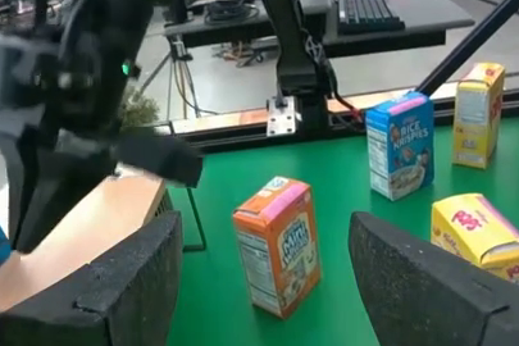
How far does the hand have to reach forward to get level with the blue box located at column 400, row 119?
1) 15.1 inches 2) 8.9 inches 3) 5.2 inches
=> 1) 15.1 inches
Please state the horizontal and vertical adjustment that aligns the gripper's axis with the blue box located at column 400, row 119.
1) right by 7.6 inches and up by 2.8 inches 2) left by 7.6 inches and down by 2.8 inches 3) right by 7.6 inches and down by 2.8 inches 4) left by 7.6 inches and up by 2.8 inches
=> 3) right by 7.6 inches and down by 2.8 inches
